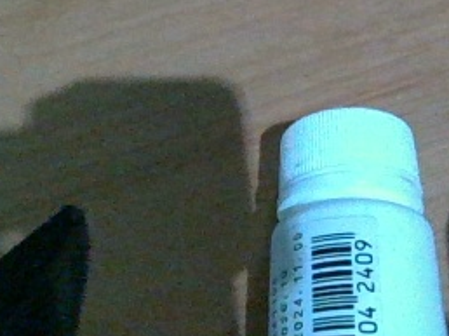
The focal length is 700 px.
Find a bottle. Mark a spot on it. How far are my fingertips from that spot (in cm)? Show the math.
Where the fingertips would meet: pixel (336, 233), depth ≈ 10.0 cm
Bottle: pixel (355, 288), depth ≈ 11.0 cm
Forward = object depth - fingertip depth = 11.0 - 10.0 = 1.0 cm
Right of the fingertips ≈ 0.4 cm
Down from the fingertips ≈ 1.1 cm
Total distance = √(forward² + right² + down²) = √(1.0² + 0.4² + 1.1²) = 1.5 cm
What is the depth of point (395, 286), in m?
0.111
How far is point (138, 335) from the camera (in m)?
0.133
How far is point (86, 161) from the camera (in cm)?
15.5
